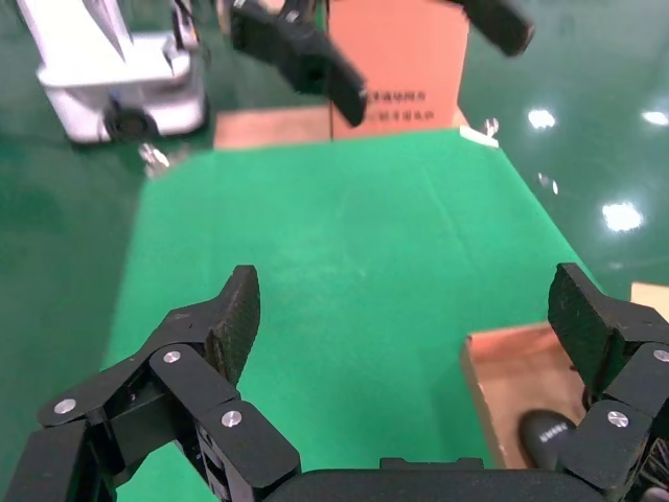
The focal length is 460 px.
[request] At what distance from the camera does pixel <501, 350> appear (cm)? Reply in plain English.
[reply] Depth: 45.6 centimetres.
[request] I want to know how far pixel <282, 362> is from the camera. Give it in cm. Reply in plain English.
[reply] Close to 48.0 centimetres.
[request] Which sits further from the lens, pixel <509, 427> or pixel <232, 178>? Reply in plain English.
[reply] Probably pixel <232, 178>.
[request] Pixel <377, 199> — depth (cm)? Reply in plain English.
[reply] Depth: 65.3 centimetres.
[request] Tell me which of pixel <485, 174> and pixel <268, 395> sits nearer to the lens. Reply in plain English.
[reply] Pixel <268, 395> is closer.
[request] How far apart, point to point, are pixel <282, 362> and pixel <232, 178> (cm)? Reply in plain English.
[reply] Around 33.0 centimetres.
